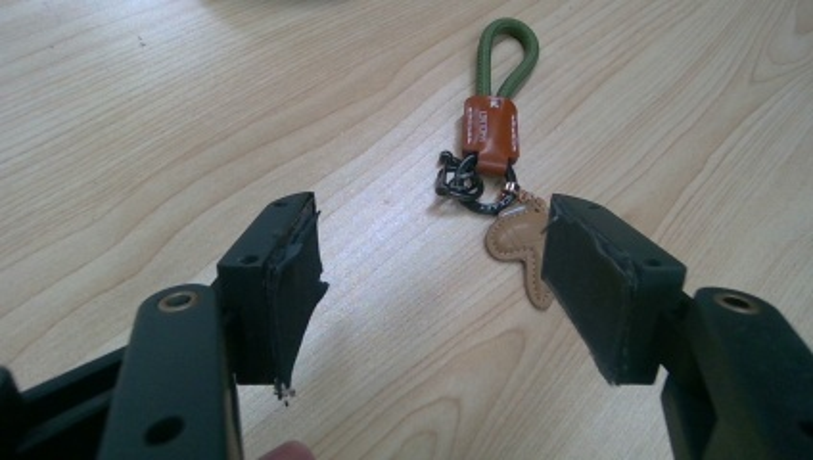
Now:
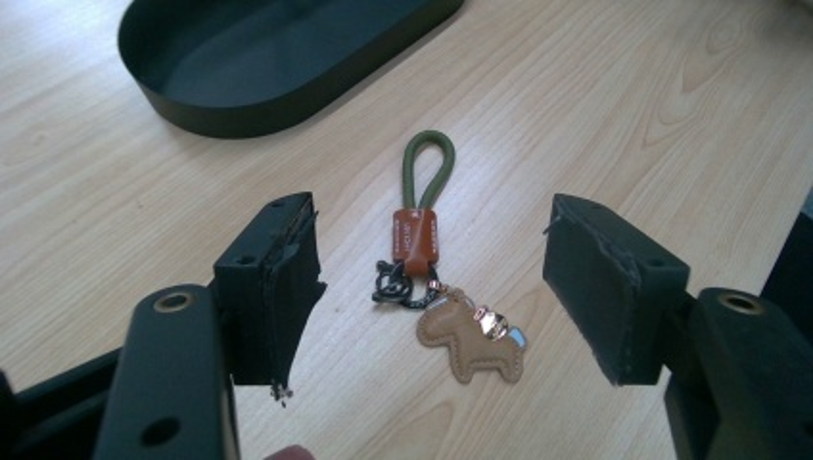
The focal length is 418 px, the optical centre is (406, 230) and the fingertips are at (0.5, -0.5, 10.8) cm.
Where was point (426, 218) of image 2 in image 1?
[506, 111]
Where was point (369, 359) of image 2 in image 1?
[423, 265]
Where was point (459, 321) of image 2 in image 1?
[539, 234]
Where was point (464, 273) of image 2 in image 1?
[546, 182]
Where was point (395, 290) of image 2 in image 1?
[463, 186]
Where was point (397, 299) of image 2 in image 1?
[465, 198]
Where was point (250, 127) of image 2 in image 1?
out of view
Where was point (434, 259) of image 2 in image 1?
[513, 157]
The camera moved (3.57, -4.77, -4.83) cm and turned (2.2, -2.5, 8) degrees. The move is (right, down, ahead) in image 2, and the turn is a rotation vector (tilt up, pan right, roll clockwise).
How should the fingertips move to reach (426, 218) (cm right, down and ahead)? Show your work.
Same point in image 1: (506, 111)
Lens distortion: small
With the camera's turn undone = (506, 111) rotated by (-2.2, 2.5, -8) degrees = (508, 113)
Parallax in y = 113 − 218 = -105 px
Pixels from centre = 113 − 230 = -117 px
Depth = (focal length × move down − pixels from centre × move ahead) ÷ parallax = (418 × (-4.77) − (-117) × (-4.83)) ÷ (-105) = (-1993.86 − 565.11) ÷ (-105) = -2558.97 ÷ (-105) = 24.4 cm
Right of the camera = (x − centre x) × depth ÷ focal length = (426 − 406) × 24.4 ÷ 418 = 1.2 cm
Down from the camera = (y − centre y) × depth ÷ focal length = (218 − 230) × 24.4 ÷ 418 = -0.7 cm
From the fingertips = (right, down, depth) − fingertips = (1.2, -0.7, 24.4) − (0.5, -0.5, 10.8) = (0.7, -0.2, 13.6) cm
Between the fingers? no
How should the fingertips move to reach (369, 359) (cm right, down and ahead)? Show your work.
Same point in image 1: (423, 265)
Lens distortion: small
With the camera's turn undone = (423, 265) rotated by (-2.2, 2.5, -8) degrees = (447, 277)
Parallax in y = 277 − 359 = -82 px
Pixels from centre = 277 − 230 = 47 px
Depth = (focal length × move down − pixels from centre × move ahead) ÷ parallax = (418 × (-4.77) − 47 × (-4.83)) ÷ (-82) = (-1993.86 − (-227.01)) ÷ (-82) = -1766.85 ÷ (-82) = 21.5 cm
Right of the camera = (x − centre x) × depth ÷ focal length = (369 − 406) × 21.5 ÷ 418 = -1.9 cm
Down from the camera = (y − centre y) × depth ÷ focal length = (359 − 230) × 21.5 ÷ 418 = 6.6 cm
From the fingertips = (right, down, depth) − fingertips = (-1.9, 6.6, 21.5) − (0.5, -0.5, 10.8) = (-2.4, 7.1, 10.7) cm
Between the fingers? no
